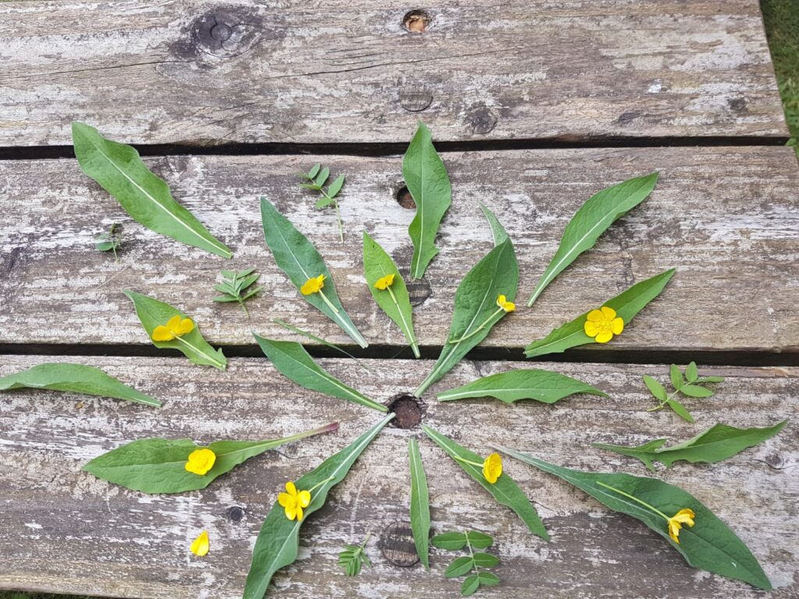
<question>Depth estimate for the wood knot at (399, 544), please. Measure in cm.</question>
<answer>49.0 cm</answer>
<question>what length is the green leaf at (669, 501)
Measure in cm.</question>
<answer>18.8 cm</answer>
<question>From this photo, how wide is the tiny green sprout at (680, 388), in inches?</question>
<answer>1.6 in</answer>
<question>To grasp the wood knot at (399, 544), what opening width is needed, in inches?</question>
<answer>1.2 in</answer>
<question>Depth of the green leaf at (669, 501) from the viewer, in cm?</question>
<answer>47.3 cm</answer>
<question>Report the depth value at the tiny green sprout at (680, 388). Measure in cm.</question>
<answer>50.1 cm</answer>
